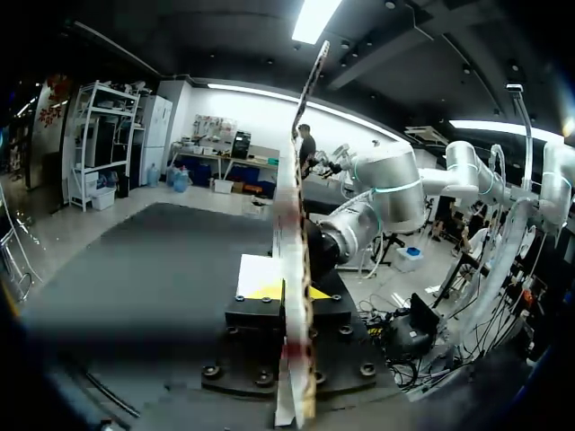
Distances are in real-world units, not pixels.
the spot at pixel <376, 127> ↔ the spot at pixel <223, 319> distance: 5.9 m
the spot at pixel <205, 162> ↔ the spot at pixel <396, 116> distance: 5.4 m
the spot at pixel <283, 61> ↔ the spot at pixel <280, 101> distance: 1.2 m
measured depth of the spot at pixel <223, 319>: 0.3 m
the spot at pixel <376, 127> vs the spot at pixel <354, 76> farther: the spot at pixel <376, 127>
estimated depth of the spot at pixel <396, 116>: 4.4 m
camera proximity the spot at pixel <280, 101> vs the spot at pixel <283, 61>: the spot at pixel <283, 61>
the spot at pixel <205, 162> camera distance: 4.2 m
